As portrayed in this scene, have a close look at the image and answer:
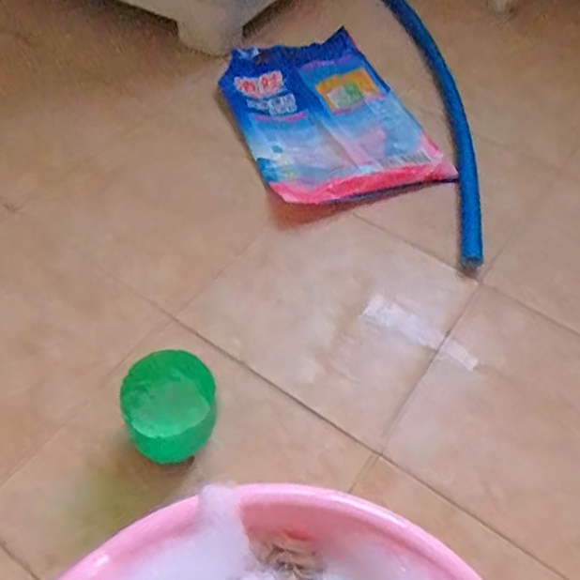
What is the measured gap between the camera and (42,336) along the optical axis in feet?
2.348

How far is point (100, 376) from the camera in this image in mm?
675

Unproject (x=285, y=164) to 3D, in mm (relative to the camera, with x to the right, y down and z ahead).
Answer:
(-7, -196, 911)

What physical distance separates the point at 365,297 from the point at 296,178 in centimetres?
22.5

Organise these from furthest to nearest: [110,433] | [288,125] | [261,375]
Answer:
[288,125] > [261,375] > [110,433]

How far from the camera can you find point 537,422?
0.681 meters

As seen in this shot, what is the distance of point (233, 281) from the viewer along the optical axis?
2.525 ft

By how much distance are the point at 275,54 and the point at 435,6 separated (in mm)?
482

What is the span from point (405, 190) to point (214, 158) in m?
0.314

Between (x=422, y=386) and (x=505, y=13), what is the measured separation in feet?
3.368

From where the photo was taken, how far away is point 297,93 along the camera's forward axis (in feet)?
3.448

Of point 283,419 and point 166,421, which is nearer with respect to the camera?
point 166,421

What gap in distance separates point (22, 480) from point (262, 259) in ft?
1.273

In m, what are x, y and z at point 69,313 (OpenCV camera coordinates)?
(-0.276, 0.030, 0.733)

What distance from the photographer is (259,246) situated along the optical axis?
2.644 ft

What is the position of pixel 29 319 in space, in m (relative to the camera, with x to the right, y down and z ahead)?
(-0.324, 0.037, 0.727)

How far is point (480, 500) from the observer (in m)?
0.642

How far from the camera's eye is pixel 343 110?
1.031 metres

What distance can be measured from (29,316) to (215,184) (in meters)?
0.343

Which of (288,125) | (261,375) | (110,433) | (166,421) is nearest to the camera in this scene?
(166,421)

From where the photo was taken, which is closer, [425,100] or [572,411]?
[572,411]

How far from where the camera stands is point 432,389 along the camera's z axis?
27.24 inches

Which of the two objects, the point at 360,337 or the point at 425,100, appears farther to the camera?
the point at 425,100
